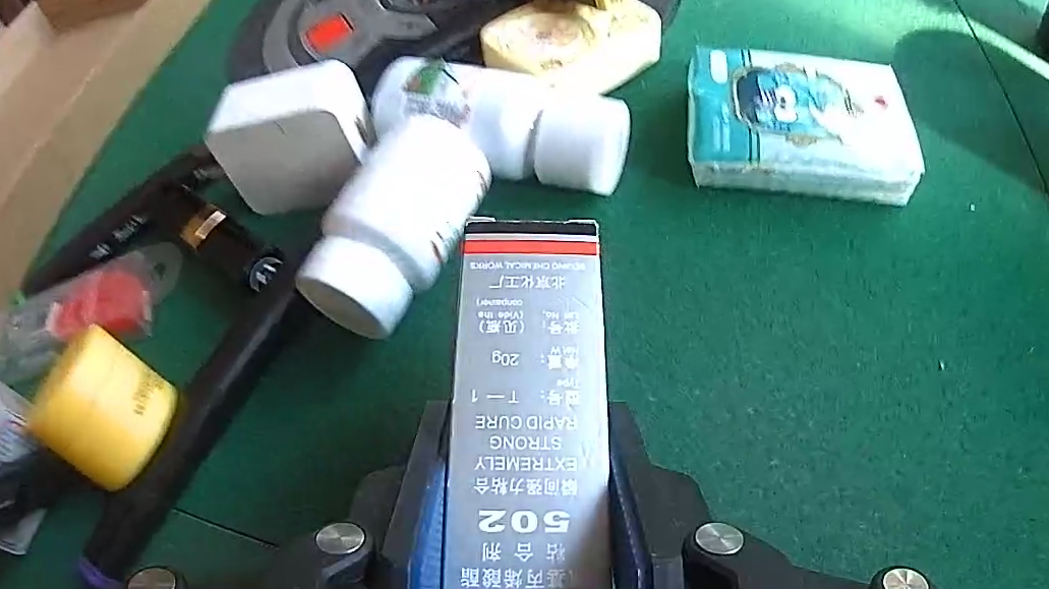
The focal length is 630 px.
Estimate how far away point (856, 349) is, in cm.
15.4
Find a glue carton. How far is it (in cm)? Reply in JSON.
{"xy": [529, 453], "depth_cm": 9.8}
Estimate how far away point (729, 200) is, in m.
0.189
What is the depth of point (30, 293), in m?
0.200
